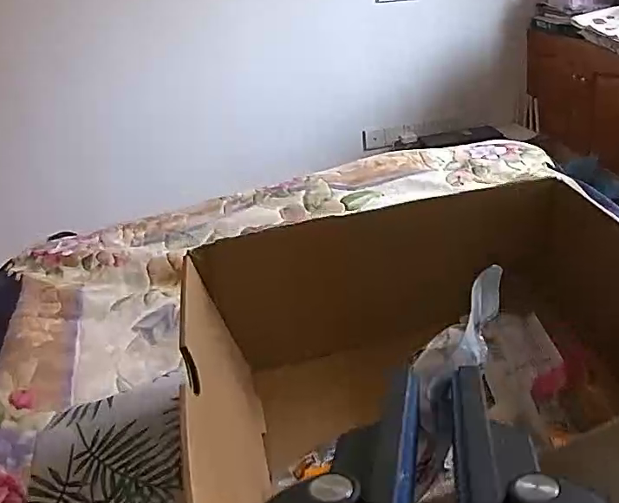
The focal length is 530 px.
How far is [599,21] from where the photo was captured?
61.38 inches

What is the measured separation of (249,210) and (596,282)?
0.997 meters

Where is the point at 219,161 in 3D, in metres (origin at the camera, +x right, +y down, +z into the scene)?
(-0.366, -0.351, 2.091)

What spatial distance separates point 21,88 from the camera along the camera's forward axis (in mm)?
1762

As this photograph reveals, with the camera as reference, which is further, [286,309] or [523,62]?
[523,62]

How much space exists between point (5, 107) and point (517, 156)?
1.842 meters

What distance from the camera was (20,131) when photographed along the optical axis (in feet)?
6.019

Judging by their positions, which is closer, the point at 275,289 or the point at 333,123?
the point at 275,289

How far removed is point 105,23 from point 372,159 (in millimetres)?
1147

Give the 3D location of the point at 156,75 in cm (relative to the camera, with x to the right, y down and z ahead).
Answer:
(-59.8, -64.1, 186.7)

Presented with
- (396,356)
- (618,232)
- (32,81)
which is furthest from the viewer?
(32,81)

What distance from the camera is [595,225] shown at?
0.361m

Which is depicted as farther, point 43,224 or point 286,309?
point 43,224

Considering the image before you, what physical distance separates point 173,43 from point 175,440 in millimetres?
1738

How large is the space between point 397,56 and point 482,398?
209.8 centimetres

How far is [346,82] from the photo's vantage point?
80.04 inches

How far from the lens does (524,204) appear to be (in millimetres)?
411

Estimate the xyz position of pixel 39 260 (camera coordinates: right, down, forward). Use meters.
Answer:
(-0.666, 0.023, 1.178)

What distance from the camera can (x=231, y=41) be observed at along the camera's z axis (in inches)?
73.50

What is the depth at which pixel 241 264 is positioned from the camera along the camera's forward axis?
39.5 cm

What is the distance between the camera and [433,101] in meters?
2.141

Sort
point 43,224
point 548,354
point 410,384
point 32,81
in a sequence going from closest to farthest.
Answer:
point 410,384 < point 548,354 < point 32,81 < point 43,224

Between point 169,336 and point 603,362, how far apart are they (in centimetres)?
73.4
